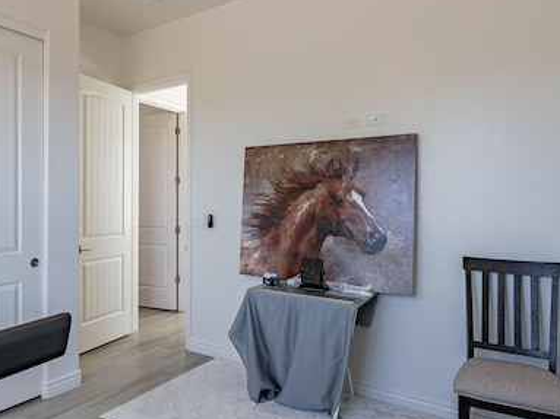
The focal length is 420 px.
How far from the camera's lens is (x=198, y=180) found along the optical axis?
141 inches

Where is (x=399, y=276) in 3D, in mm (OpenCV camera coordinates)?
(723, 416, 2721)

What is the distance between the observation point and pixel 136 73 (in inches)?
153

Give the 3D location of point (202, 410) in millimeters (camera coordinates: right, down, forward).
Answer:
(-495, 1255, 2574)

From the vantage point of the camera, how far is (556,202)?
2436mm

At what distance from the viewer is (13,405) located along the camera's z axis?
2460 mm

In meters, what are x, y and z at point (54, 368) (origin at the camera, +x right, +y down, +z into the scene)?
(-1.54, 1.09, 2.68)

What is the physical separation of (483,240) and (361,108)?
111 cm

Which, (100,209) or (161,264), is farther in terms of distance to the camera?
(161,264)

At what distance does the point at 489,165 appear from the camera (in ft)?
8.44

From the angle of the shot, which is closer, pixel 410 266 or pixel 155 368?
pixel 410 266

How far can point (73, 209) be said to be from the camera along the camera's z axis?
2.80m

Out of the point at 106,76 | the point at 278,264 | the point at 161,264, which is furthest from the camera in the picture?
the point at 161,264

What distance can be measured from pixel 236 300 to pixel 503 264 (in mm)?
1897

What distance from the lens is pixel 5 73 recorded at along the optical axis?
235cm

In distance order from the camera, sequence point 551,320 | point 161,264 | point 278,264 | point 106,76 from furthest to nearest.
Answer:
1. point 161,264
2. point 106,76
3. point 278,264
4. point 551,320

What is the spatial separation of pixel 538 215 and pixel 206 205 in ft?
7.51

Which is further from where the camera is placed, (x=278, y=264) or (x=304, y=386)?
(x=278, y=264)

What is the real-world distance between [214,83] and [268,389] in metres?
2.40

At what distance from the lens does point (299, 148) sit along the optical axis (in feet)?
10.1

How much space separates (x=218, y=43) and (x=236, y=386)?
8.87 ft

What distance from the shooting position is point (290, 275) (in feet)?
10.2

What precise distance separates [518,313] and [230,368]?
1.98 metres
